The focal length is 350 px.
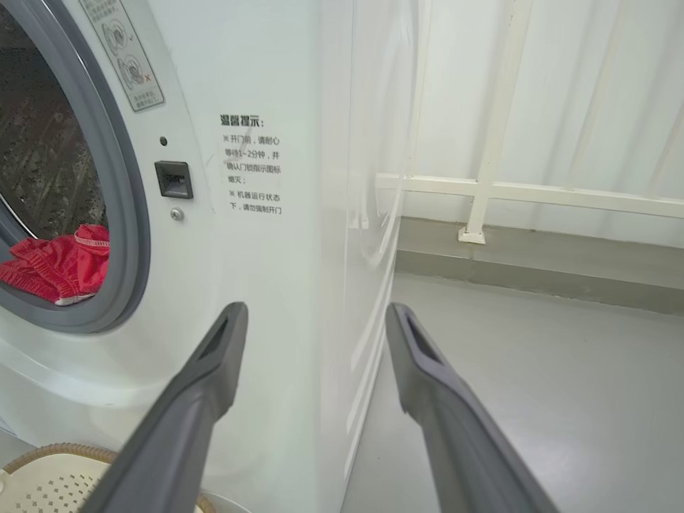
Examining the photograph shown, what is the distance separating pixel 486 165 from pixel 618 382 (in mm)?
535

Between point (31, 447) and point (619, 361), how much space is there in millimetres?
1094

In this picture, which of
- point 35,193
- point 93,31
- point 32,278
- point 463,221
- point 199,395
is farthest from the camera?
point 463,221

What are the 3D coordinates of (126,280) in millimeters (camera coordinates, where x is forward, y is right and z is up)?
(252, -166, -19)

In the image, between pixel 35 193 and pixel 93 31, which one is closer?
pixel 93 31

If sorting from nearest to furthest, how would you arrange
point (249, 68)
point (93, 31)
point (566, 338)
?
point (249, 68) → point (93, 31) → point (566, 338)

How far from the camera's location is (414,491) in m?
0.493

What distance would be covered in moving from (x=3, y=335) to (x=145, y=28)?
1.348 ft

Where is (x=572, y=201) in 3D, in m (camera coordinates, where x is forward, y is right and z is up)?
(0.922, 0.575, 0.139)

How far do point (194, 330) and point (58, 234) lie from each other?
1.118ft

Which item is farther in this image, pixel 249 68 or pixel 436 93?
pixel 436 93

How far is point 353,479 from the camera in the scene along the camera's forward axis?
1.640 ft

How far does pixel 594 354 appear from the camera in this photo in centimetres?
75.5

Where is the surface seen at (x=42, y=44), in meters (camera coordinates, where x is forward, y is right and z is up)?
(0.174, -0.170, 0.122)

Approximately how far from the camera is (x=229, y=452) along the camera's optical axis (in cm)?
29.6

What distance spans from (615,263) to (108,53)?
1.118m

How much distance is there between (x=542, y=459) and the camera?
54.7 centimetres

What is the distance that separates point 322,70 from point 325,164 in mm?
40

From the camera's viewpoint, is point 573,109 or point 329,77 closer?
point 329,77

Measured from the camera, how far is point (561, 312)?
2.855 ft

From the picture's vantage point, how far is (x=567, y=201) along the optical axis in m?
0.926

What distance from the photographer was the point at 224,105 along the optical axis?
152 millimetres

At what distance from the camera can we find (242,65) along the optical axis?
142mm
